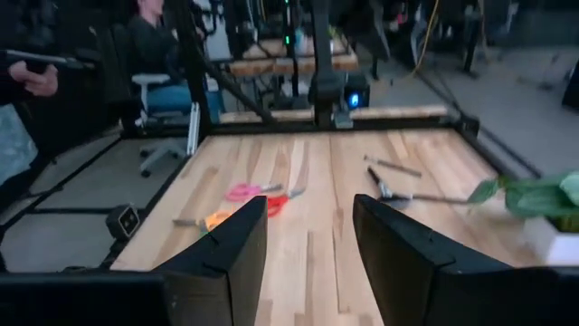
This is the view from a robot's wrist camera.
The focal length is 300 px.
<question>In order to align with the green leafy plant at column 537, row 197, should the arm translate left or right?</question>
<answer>right</answer>
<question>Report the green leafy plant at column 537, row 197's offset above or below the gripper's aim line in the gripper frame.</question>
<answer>Down by 123 millimeters</answer>
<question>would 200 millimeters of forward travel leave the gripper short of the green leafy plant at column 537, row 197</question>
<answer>Yep</answer>
